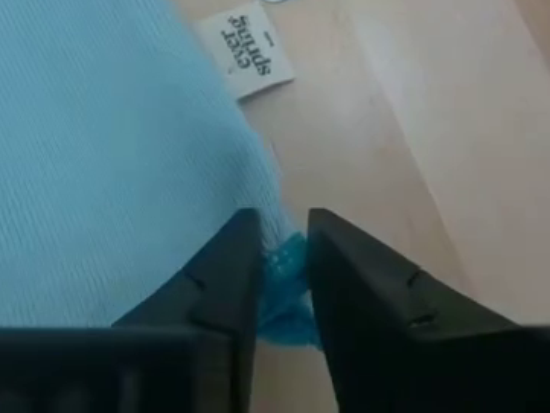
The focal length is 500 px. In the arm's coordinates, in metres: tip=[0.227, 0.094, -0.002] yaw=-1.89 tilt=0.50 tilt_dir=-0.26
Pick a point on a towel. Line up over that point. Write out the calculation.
Towel: pixel (284, 284)
Where the gripper would land: (280, 223)
Offset right in the picture ≈ 0.000 m
Offset up in the picture ≈ -0.013 m
Picture right, in the arm's axes = (cos(yaw), sin(yaw)) = (cos(-1.89), sin(-1.89)) = (-0.314, -0.949)
Picture up, in the arm's axes = (-sin(yaw), cos(yaw)) = (0.949, -0.314)
Move = offset right × picture right + offset up × picture up = 0.000 × (-0.314, -0.949) + (-0.013) × (0.949, -0.314) = (-0.012, 0.004) m
New position = tip + move = (0.227, 0.094) + (-0.012, 0.004) = (0.215, 0.098) m
Length of the move = √((-0.012)² + 0.004²) = 0.013 m
Already lined up (within 0.02 m)? 0.013 < 0.02, so yes
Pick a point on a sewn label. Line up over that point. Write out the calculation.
Sewn label: pixel (250, 52)
Where the gripper would land: (280, 223)
Offset right in the picture ≈ -0.007 m
Offset up in the picture ≈ 0.045 m
Picture right, in the arm's axes = (cos(yaw), sin(yaw)) = (cos(-1.89), sin(-1.89)) = (-0.314, -0.949)
Picture up, in the arm's axes = (-sin(yaw), cos(yaw)) = (0.949, -0.314)
Move = offset right × picture right + offset up × picture up = -0.007 × (-0.314, -0.949) + 0.045 × (0.949, -0.314) = (0.045, -0.007) m
New position = tip + move = (0.227, 0.094) + (0.045, -0.007) = (0.272, 0.087) m
Length of the move = √(0.045² + (-0.007)²) = 0.046 m
Already lined up (within 0.02 m)? 0.046 ≥ 0.02, so no
